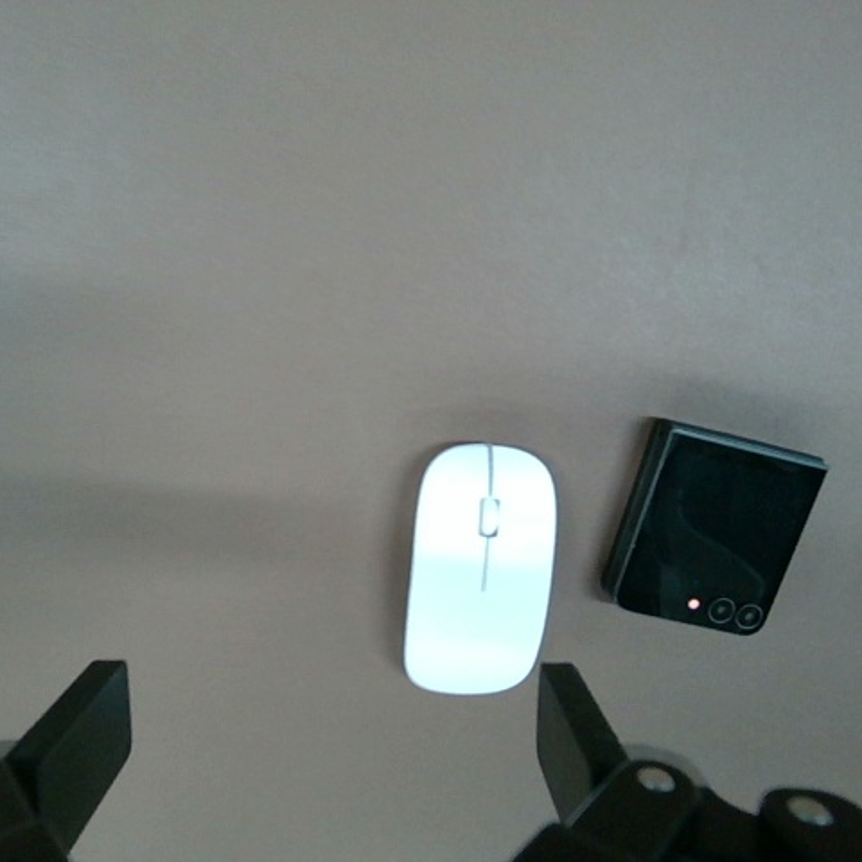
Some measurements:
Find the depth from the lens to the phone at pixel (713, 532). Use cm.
29.6cm
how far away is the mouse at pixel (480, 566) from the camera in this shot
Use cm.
28.0cm
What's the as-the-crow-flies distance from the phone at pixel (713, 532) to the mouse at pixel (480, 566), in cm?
10.4cm
